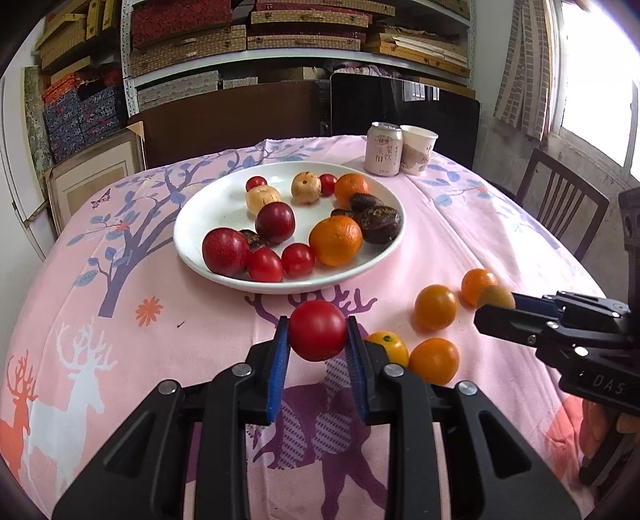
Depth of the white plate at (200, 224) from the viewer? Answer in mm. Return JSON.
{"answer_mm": 263}
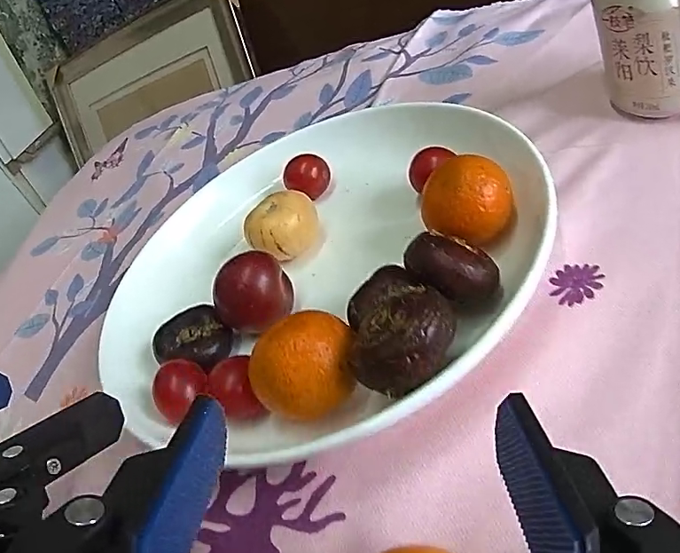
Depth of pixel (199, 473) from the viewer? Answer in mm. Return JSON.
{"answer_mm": 104}
